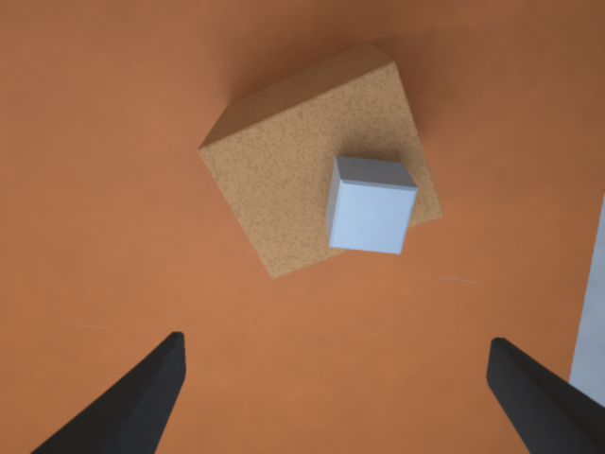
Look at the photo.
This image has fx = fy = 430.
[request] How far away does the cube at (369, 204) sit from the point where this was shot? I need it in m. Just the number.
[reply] 0.178
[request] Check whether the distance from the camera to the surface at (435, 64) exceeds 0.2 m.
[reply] Yes.
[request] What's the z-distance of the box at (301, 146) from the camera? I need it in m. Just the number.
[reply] 0.199
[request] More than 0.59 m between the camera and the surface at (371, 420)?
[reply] No.
